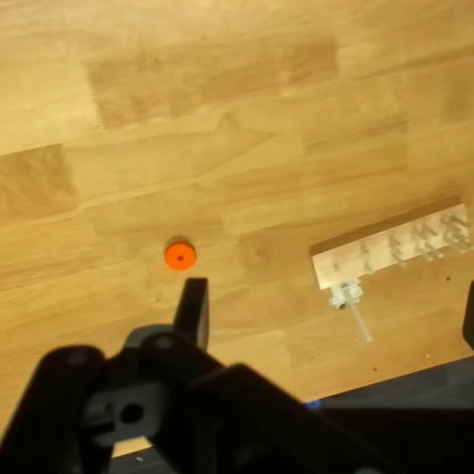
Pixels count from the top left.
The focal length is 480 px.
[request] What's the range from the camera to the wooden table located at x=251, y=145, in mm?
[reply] 559
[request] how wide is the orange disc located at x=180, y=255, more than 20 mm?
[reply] yes
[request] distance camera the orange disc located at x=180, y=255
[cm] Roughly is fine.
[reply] 58
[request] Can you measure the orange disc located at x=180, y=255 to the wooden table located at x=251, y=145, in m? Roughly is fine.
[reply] 0.16
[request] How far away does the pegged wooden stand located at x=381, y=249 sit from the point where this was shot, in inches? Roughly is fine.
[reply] 25
